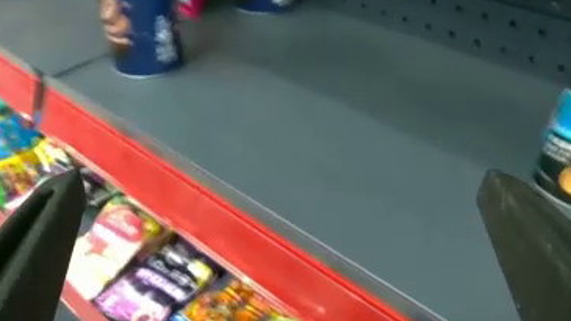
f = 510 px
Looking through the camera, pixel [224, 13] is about 56 centimetres away.
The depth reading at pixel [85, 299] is 76 centimetres.
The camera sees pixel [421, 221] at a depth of 32 centimetres.
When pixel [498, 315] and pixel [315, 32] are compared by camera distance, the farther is pixel [315, 32].
